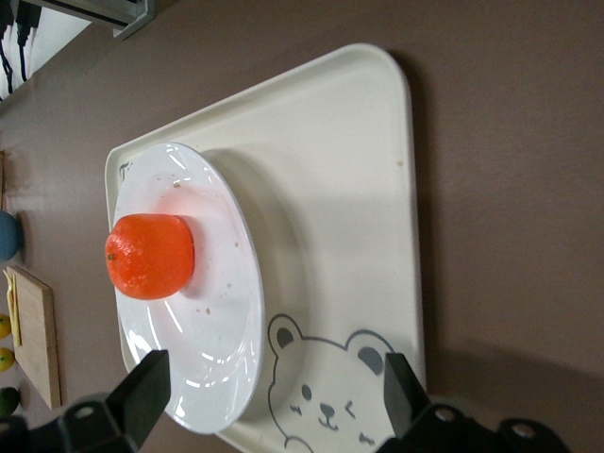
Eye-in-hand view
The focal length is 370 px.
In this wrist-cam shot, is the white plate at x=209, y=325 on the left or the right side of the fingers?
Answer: Left.
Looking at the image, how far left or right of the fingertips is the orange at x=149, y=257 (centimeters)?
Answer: 11.0 centimeters to the left.
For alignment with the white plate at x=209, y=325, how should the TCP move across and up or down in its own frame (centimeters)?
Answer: The gripper should go 7.2 centimeters to the left and 4.4 centimeters down.
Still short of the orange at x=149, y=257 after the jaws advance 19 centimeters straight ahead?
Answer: No
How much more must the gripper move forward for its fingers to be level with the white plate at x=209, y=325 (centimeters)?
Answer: 15.6 centimeters in the pointing direction.
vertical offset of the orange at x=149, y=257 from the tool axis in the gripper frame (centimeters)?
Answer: The up/down offset of the orange at x=149, y=257 from the tool axis, in the end effector's frame, is 2.2 centimeters up.
